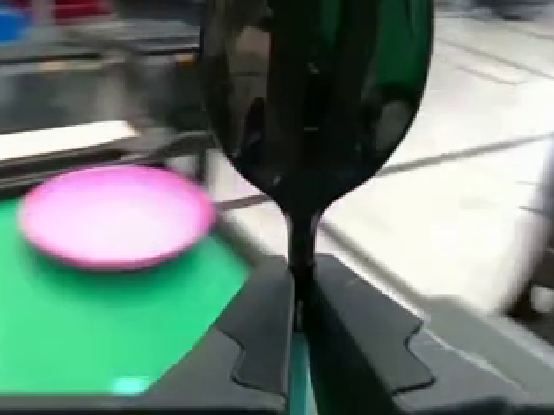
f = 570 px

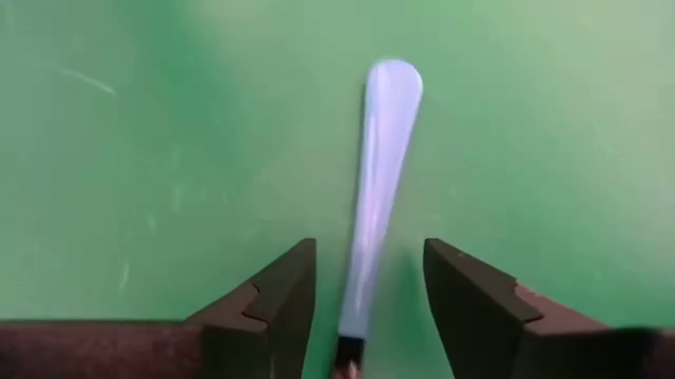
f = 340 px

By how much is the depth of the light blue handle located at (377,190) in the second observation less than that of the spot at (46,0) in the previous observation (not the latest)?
3.123 m
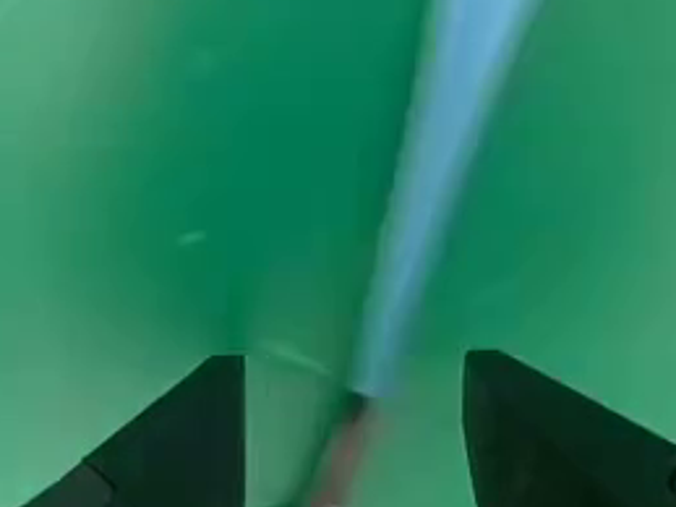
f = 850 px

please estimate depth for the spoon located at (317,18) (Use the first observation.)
Around 0.090 m
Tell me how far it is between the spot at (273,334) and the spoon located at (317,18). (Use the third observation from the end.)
Around 0.050 m
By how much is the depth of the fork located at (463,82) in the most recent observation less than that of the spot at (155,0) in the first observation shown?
3.390 m
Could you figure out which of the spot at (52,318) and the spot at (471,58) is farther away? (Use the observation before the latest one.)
The spot at (471,58)
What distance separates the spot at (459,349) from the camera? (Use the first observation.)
Around 0.268 m
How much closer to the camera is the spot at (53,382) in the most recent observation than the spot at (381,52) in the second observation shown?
0.023 m
